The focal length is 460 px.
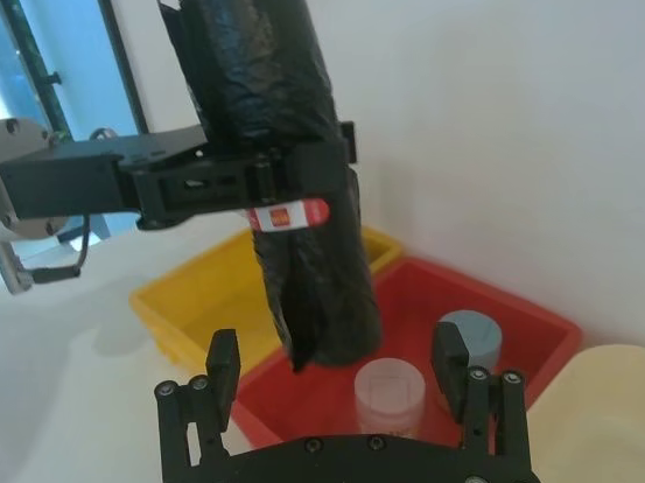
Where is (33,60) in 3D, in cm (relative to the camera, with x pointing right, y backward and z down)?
(-92.0, -144.9, -57.7)

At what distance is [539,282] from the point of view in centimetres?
40.6

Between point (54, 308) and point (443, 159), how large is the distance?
0.50 m

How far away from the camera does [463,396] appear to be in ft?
0.47

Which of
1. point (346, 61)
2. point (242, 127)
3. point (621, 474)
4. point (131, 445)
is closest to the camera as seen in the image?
point (242, 127)

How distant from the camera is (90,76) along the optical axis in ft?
3.90

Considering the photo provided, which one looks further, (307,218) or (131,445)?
(131,445)

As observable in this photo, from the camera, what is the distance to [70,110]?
4.762ft

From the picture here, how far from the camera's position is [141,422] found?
0.41 m

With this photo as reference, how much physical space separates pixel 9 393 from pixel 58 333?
0.09m

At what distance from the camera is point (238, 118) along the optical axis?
16.1cm

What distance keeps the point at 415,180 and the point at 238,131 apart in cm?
32.9

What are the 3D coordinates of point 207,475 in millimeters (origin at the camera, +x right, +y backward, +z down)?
(-27, -105, 55)

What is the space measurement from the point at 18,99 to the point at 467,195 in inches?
69.43

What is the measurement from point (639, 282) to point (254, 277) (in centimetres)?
39.9

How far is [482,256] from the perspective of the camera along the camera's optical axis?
1.444ft

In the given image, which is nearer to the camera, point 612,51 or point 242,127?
point 242,127

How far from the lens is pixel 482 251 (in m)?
0.44

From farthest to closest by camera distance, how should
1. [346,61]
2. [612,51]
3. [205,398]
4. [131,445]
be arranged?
1. [346,61]
2. [131,445]
3. [612,51]
4. [205,398]

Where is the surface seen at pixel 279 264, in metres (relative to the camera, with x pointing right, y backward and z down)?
(-0.017, -0.186, 0.009)

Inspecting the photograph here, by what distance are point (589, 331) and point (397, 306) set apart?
176 mm

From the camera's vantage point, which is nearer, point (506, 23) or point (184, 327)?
point (506, 23)

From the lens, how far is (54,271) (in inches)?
8.83
